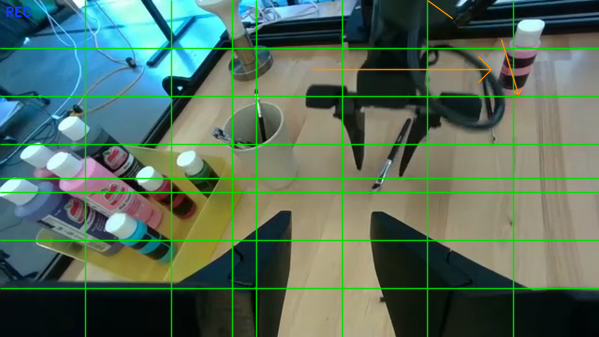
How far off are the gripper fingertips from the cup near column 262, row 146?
25.9 centimetres.
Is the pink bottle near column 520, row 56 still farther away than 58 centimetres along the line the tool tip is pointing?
No.
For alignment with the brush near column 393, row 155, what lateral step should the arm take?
Right: 11.7 centimetres.
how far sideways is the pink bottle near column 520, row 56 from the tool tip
Right: 26.8 centimetres.
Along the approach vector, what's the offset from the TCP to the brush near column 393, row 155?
31.2 centimetres.
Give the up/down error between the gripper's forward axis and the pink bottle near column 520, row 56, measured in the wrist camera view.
Up: 6.3 centimetres.
